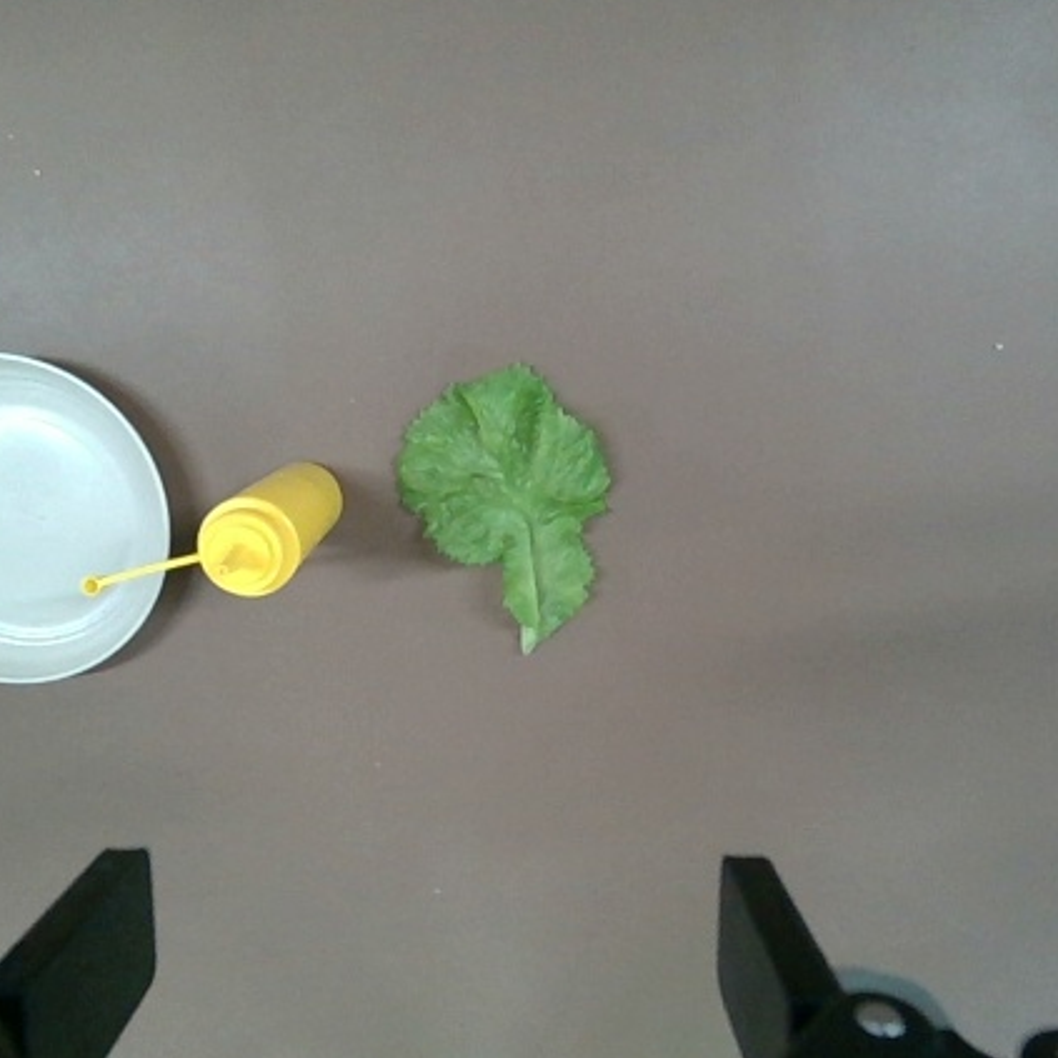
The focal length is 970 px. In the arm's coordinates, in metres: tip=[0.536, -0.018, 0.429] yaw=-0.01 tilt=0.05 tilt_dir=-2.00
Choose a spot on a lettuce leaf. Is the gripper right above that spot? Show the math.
Lettuce leaf: at (498, 471)
Spot straight below the gripper: (496, 519)
Error right in the picture ≈ 0.002 m
Error up in the picture ≈ 0.027 m
Picture right, in the arm's axes = (cos(yaw), sin(yaw)) = (cos(-0.01), sin(-0.01)) = (1.000, -0.010)
Picture up, in the arm's axes = (-sin(yaw), cos(yaw)) = (0.010, 1.000)
Move = error right * picture right + error up * picture up = 0.002 * (1.000, -0.010) + 0.027 * (0.010, 1.000) = (0.002, 0.027) m
Goal = tip + move = (0.536, -0.018) + (0.002, 0.027) = (0.538, 0.009) m
Length of the move = sqrt(0.002^2 + 0.027^2) = 0.027 m
Lined up (within 0.02 m)? 0.027 >= 0.02, so no
